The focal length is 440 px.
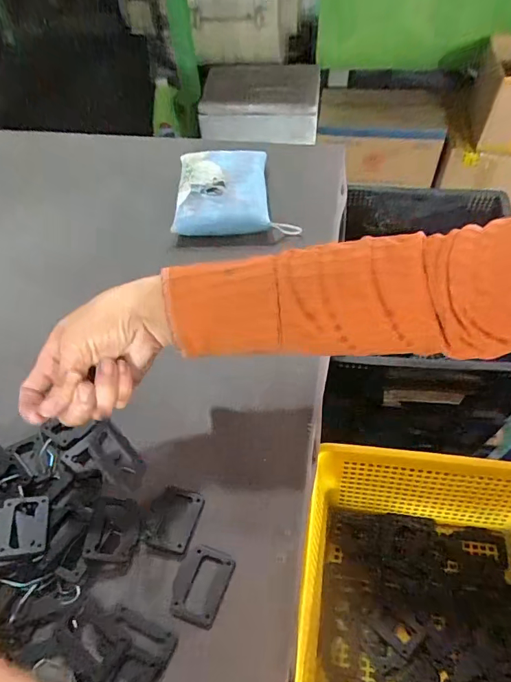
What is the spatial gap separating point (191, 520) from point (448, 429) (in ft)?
1.400

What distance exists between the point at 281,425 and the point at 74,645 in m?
0.233

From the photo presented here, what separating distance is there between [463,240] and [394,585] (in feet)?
1.094

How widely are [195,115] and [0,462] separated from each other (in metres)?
1.582

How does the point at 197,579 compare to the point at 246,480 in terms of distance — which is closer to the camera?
the point at 197,579

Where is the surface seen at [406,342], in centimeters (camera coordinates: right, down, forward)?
(11.1, 0.3, 32.9)

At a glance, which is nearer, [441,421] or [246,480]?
[246,480]

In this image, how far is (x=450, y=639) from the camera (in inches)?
14.96

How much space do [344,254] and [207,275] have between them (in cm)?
9.8

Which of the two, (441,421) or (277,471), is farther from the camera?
(441,421)

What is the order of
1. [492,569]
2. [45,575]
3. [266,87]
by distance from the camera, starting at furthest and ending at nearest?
[266,87] > [492,569] > [45,575]

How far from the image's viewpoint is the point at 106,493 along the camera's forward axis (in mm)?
350

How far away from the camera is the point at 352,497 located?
1.505 ft

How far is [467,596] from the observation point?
407 millimetres

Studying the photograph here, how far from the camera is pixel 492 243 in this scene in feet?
0.904

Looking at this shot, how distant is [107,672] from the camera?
27.6cm

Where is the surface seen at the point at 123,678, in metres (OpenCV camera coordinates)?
(-0.089, 0.228, 0.273)

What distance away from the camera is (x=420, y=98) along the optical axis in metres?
1.813

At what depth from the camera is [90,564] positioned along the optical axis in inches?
12.35

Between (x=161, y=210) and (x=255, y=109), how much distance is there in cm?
116.1

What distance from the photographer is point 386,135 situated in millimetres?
1776

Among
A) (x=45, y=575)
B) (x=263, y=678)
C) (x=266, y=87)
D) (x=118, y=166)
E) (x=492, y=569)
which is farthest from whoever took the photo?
(x=266, y=87)

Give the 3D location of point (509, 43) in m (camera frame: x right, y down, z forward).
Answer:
(0.949, -1.091, 1.815)
